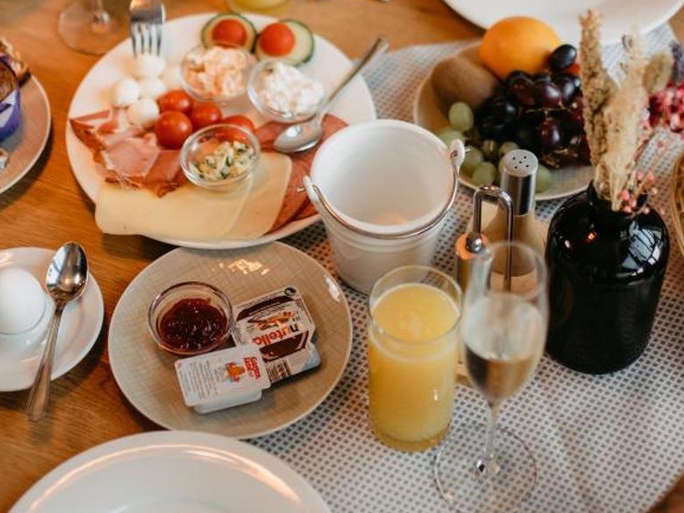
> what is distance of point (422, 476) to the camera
1325 mm from the camera.
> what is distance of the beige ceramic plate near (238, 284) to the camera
1437 mm from the camera.
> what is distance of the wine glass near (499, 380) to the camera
1256 mm from the camera.
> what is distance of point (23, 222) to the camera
1494 mm from the camera.
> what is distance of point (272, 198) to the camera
1484 mm from the camera.
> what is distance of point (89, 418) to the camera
1357 mm from the camera.
